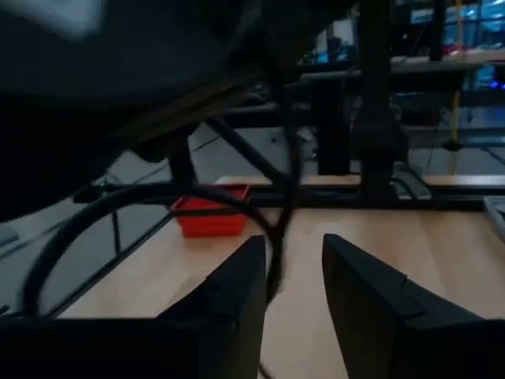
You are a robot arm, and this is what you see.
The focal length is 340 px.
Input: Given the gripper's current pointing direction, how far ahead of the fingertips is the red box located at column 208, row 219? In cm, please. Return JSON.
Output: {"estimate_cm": 37.4}
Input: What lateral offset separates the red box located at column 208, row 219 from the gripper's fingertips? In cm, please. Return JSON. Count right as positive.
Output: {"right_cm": -9.1}
